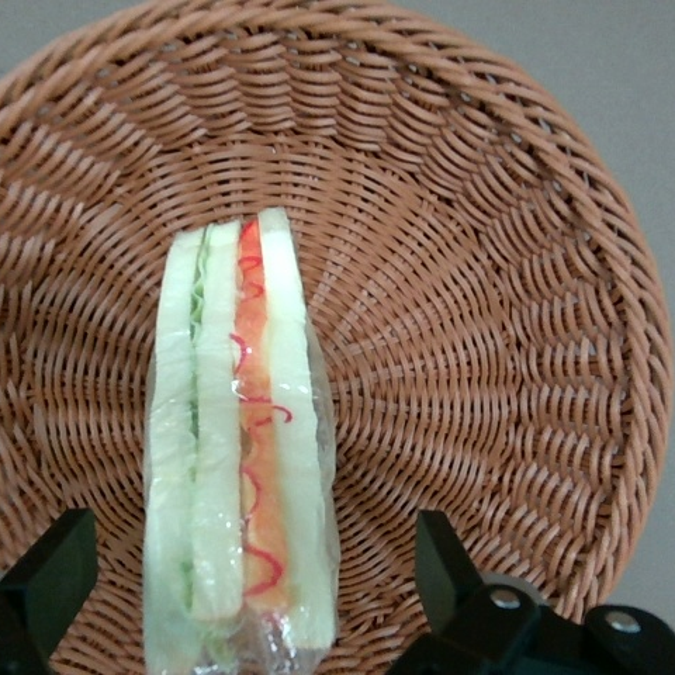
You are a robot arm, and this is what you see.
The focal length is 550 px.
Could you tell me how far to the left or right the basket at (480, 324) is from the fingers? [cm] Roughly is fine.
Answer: Maybe 9 centimeters right.
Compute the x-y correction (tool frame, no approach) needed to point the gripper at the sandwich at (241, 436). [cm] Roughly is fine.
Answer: About 0 centimeters left and 3 centimeters up.
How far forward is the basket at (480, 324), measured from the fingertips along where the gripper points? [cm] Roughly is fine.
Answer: 8 centimeters.
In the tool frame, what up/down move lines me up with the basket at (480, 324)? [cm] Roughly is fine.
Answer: Move 5 centimeters up.
